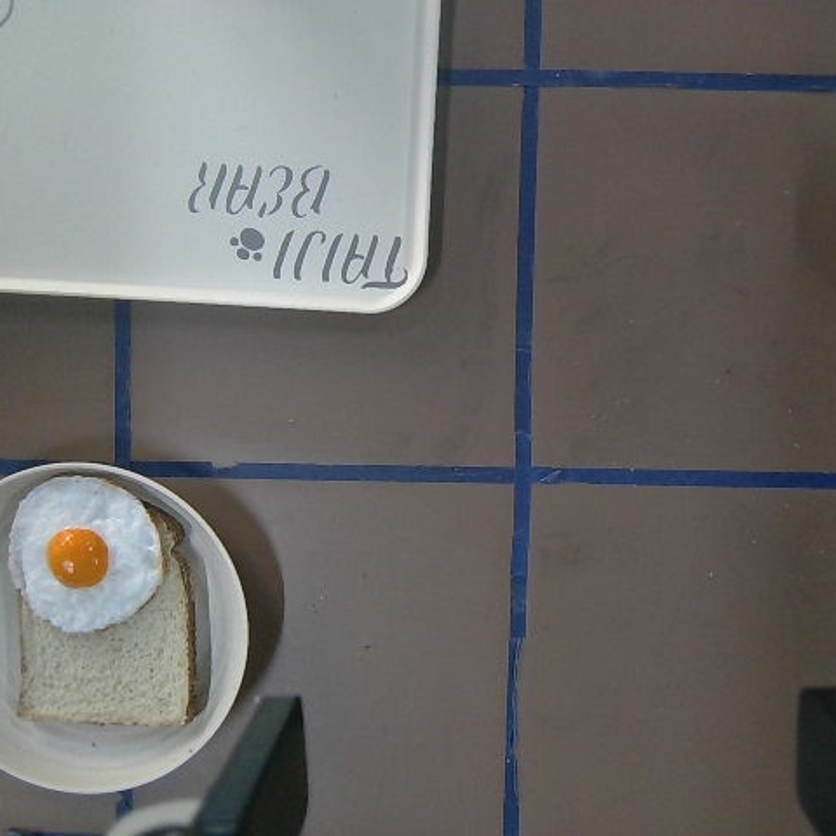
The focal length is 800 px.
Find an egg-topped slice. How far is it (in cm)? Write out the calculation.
Position in the image: (86, 547)
Endpoints: (86, 478), (86, 631)
Apparent size = 631 - 478 = 153 px
True size ≈ 9.1 cm
Distance from the camera = focal length × true size / apparent size = 800 × 9.1 / 153 = 47.6 cm
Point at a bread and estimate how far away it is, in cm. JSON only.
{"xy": [128, 671], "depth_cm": 48.8}
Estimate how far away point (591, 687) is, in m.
0.506
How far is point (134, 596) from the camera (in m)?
0.476
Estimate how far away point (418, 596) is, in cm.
50.3
